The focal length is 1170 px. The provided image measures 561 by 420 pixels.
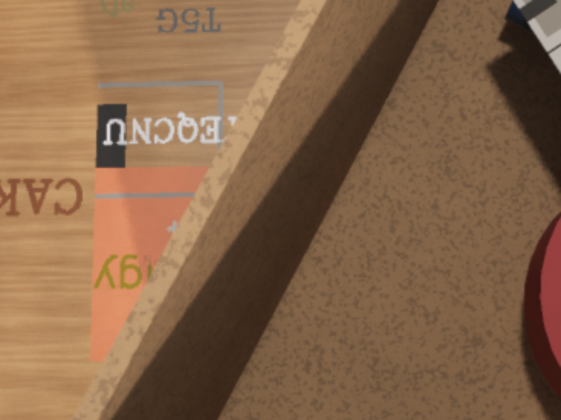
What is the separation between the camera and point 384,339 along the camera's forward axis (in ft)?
1.53

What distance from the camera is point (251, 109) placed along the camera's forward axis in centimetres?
26.3

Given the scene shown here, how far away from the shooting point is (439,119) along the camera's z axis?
480 millimetres

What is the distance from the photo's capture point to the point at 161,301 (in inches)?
10.14

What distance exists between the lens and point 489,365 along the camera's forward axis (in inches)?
18.23
